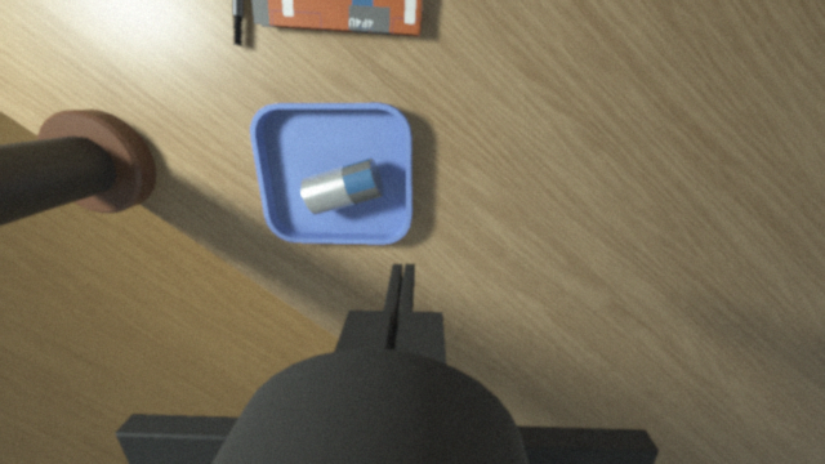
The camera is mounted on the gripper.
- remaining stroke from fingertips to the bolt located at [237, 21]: 0.147 m
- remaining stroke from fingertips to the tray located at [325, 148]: 0.153 m
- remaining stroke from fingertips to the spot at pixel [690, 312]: 0.151 m
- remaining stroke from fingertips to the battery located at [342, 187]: 0.120 m
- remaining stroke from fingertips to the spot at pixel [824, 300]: 0.149 m
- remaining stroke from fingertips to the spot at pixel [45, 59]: 0.159 m
